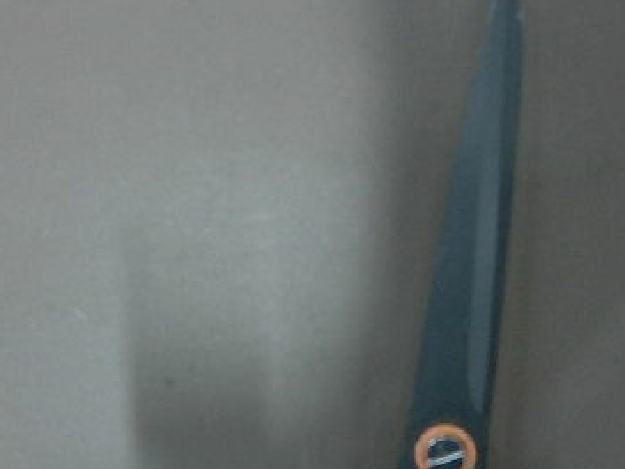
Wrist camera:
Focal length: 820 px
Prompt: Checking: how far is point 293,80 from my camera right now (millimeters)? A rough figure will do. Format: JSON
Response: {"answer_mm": 145}

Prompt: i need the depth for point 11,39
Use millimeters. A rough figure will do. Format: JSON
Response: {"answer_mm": 149}

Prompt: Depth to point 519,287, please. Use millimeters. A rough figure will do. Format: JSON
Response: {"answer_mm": 145}

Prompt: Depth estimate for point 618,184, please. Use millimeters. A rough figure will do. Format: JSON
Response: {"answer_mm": 142}

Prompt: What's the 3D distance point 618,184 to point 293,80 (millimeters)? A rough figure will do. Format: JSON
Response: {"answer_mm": 60}

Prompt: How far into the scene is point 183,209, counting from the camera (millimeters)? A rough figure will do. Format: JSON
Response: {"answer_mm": 149}

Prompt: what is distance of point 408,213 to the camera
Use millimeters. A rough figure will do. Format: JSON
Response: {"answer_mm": 146}

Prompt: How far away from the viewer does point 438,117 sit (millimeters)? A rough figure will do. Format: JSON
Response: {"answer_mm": 144}

